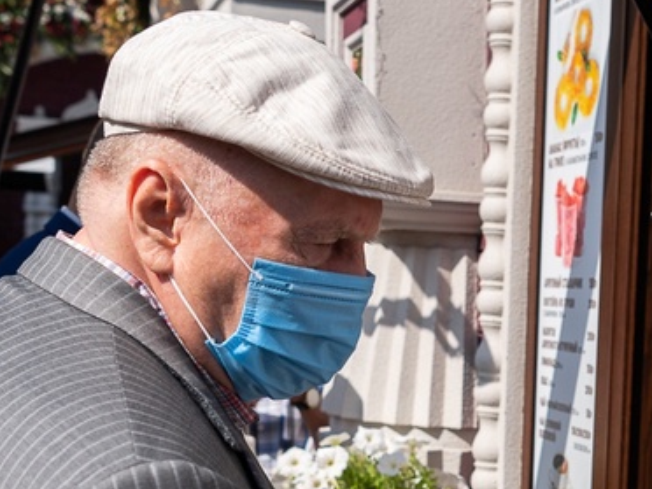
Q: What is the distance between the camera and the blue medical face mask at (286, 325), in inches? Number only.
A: 50.6
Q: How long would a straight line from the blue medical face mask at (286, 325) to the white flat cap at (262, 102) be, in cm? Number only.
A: 18.0
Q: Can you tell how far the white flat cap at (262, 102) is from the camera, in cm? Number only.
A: 120.3
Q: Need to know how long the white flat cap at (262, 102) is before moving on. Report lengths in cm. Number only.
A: 24.9
